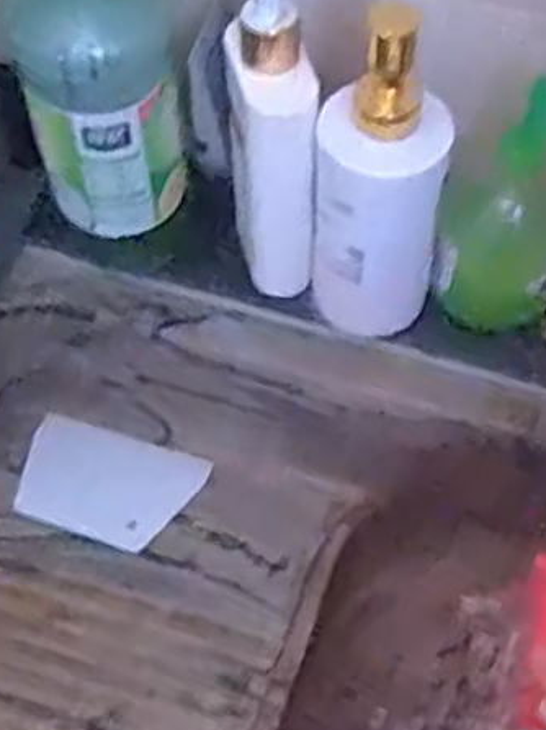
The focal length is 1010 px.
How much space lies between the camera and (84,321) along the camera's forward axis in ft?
2.341

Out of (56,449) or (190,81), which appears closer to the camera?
(190,81)

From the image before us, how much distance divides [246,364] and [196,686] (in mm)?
209

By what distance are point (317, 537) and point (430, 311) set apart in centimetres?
16.6

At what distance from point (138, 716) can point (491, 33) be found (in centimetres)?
52.0

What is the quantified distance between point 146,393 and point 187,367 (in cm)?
3.6

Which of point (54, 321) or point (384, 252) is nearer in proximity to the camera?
point (384, 252)

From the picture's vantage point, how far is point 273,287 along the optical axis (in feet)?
2.177

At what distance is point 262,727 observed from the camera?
1.917 ft

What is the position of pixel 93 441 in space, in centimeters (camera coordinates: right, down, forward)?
(-12.6, 5.4, 71.8)

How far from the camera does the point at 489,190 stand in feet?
1.945

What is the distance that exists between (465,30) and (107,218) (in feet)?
0.973

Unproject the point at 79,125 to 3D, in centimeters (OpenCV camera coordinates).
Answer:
(-10.8, -13.4, 57.1)

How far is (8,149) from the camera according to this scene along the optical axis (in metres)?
0.689

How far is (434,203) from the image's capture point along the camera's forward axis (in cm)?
61.2

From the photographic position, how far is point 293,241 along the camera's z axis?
2.091 ft

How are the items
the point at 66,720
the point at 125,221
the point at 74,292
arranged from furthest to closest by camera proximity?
the point at 74,292, the point at 125,221, the point at 66,720

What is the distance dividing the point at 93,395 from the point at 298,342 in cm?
15.5

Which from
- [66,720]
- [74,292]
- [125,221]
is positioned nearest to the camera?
[66,720]

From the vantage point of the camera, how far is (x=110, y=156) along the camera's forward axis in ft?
1.942

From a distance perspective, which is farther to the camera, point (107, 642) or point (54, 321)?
point (54, 321)

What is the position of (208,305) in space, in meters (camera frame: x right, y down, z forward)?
(-0.043, -0.040, 0.677)

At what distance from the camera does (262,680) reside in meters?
0.611
